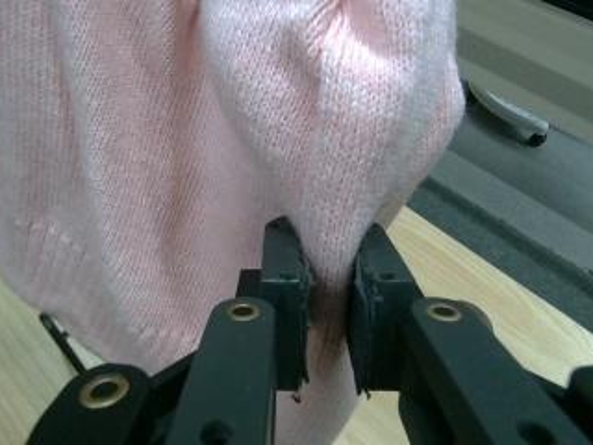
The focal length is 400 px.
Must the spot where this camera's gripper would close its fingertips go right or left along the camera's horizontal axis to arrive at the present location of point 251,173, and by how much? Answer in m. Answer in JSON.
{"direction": "left", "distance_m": 0.018}

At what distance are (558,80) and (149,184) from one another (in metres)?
1.310

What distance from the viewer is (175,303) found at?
13.7 centimetres

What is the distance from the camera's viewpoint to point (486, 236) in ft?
4.251

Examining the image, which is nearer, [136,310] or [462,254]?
[136,310]

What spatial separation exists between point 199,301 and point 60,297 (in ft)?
0.178

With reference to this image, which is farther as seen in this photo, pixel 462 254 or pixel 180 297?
pixel 462 254

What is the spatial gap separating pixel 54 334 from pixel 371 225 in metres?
0.306

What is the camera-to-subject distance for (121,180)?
4.47 inches

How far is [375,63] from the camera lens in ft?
0.252

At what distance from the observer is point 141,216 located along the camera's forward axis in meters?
0.121

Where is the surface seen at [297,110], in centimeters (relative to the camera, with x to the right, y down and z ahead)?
(0.0, -2.3, 8.2)

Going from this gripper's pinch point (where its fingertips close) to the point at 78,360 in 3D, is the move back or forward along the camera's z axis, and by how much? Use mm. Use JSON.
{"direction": "forward", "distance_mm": 187}

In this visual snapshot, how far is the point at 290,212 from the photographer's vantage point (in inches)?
3.63

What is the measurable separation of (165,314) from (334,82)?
0.098m

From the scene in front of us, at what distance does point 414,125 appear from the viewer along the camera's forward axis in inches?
3.37

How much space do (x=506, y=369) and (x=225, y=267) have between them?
9.4 cm

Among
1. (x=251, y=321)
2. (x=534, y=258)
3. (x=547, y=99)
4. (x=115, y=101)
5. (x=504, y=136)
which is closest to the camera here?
(x=251, y=321)

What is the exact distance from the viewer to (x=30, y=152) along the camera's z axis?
11.6 cm

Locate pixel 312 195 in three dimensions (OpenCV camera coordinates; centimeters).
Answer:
(0.3, -0.6, 8.5)

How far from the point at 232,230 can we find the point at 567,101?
1.307 metres

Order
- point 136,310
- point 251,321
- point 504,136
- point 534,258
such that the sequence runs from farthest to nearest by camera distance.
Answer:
point 504,136, point 534,258, point 136,310, point 251,321

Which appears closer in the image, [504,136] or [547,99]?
[547,99]

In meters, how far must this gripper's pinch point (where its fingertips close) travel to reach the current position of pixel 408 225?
0.356

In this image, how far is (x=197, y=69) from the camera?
104 millimetres

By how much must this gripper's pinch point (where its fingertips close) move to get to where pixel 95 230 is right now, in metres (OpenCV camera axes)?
(-0.067, -0.004, 0.008)

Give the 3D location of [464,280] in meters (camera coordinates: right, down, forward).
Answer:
(0.170, 0.059, 0.412)
